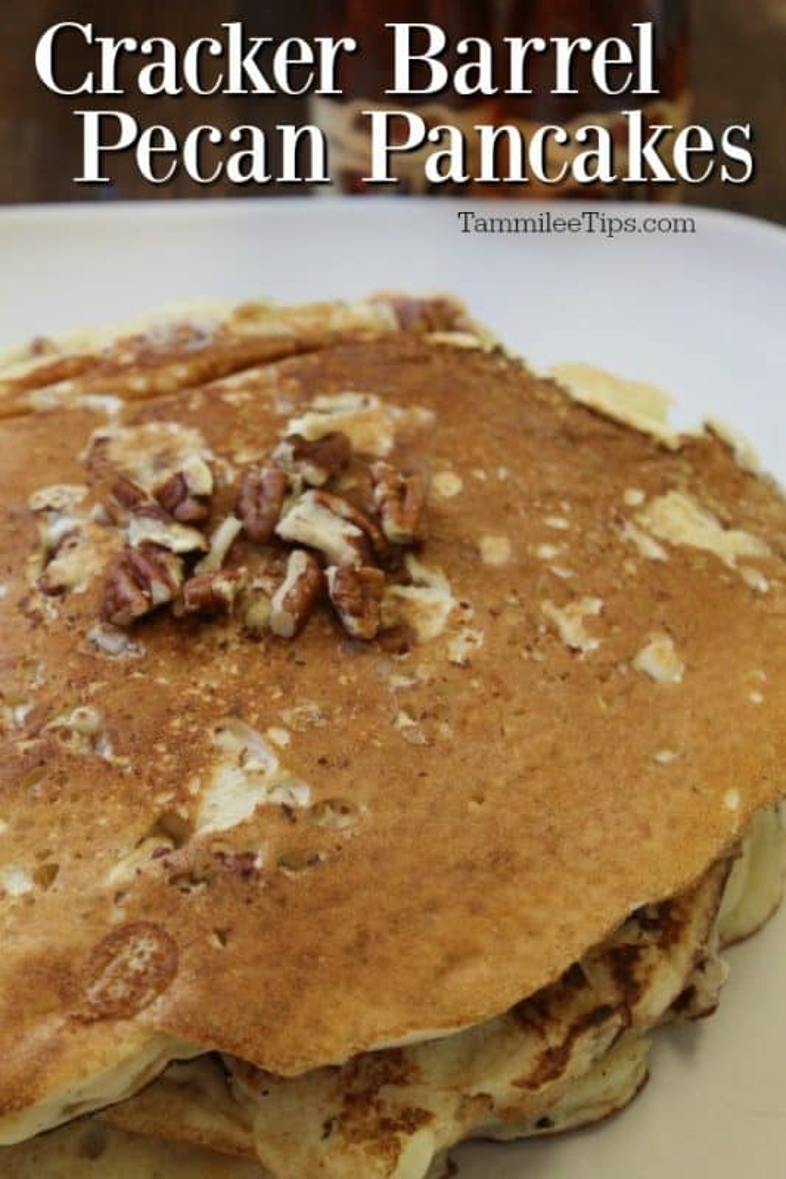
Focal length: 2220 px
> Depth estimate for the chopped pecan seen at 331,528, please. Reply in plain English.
Depth: 32.3 centimetres.
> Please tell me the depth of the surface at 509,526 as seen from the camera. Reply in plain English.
Roughly 33.4 centimetres.
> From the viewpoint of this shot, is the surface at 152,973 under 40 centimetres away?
Yes.
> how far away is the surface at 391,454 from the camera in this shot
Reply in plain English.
The depth is 34.3 centimetres.
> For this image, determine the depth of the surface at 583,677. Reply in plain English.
Estimated at 31.4 centimetres.
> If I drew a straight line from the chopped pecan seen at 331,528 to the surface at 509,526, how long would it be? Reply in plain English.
The distance is about 2.9 centimetres.
